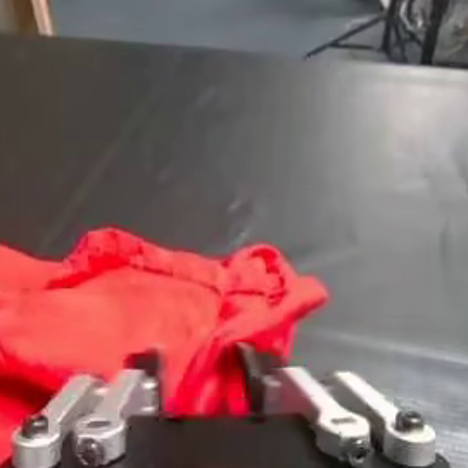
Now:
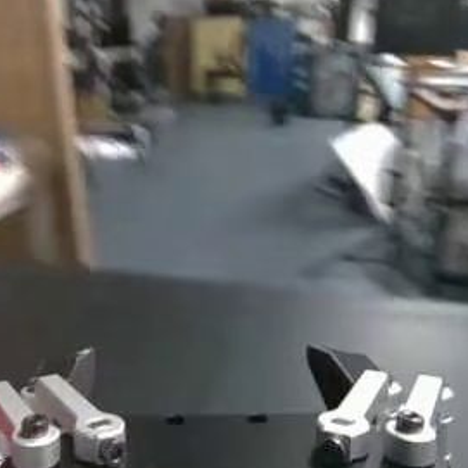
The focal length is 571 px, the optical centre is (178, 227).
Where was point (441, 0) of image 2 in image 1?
out of view
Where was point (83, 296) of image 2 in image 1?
[2, 59]
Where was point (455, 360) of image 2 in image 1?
[346, 113]
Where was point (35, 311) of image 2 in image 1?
out of view
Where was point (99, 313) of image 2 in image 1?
[14, 75]
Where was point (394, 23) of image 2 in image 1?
out of view
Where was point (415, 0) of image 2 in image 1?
out of view
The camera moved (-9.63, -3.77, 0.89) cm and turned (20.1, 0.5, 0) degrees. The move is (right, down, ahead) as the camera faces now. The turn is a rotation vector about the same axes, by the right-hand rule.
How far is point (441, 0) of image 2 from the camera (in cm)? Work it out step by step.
Match in image 1: out of view, so can't triangulate
Estimated depth ≈ 194.5 cm
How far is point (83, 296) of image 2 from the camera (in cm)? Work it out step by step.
Match in image 1: (2, 59)
Lens distortion: small
Corrected for the turn = (2, 59) rotated by (-20.1, -0.5, 0) degrees = (3, 264)
Parallax in x = 3 - 83 = -80 px
Pixels from centre = 3 - 178 = -175 px
Depth = (focal length × move right - pixels from centre × move ahead) / parallax = (571 × (-9.63) - (-175) × 0.89) / (-80) = (-5498.73 - (-155.75)) / (-80) = -5342.98 / (-80) = 66.8 cm
